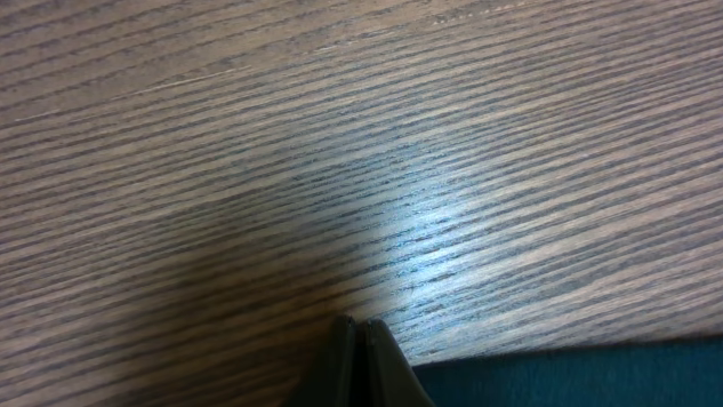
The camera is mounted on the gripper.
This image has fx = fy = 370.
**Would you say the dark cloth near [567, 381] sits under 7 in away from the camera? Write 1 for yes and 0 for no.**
1

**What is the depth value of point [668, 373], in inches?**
4.0 in

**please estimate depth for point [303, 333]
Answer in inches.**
3.9 in

